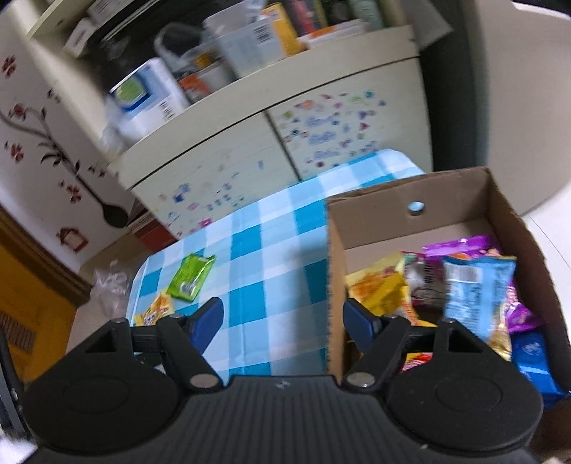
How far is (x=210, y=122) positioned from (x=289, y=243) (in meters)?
0.214

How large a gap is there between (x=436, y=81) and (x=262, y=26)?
13.57 inches

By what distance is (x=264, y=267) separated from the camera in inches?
14.27

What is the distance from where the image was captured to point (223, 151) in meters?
0.395

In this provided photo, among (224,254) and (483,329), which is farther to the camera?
(224,254)

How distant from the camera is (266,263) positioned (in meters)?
0.366

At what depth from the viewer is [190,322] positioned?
10.1 cm

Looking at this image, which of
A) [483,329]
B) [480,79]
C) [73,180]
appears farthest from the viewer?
[73,180]

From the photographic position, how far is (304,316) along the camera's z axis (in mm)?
290

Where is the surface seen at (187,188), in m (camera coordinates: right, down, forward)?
(-0.160, -0.088, 0.428)

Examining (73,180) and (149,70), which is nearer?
(149,70)

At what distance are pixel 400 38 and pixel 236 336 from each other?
19.18 inches

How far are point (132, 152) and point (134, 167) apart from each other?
2.8cm

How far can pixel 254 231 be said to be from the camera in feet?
1.378

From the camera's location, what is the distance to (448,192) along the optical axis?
23.9 centimetres

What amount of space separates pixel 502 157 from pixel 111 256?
147.9cm

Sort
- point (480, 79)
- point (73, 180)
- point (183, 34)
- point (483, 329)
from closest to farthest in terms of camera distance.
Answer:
point (483, 329), point (480, 79), point (183, 34), point (73, 180)

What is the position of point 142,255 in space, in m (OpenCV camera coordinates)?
(-0.641, 0.074, 1.104)

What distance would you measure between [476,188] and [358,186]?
187 millimetres

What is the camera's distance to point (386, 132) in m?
0.404

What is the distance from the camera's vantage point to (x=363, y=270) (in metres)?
0.271

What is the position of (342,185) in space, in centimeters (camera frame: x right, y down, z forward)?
(9.5, -8.4, 40.4)

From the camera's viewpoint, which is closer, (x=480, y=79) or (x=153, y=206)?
(x=480, y=79)
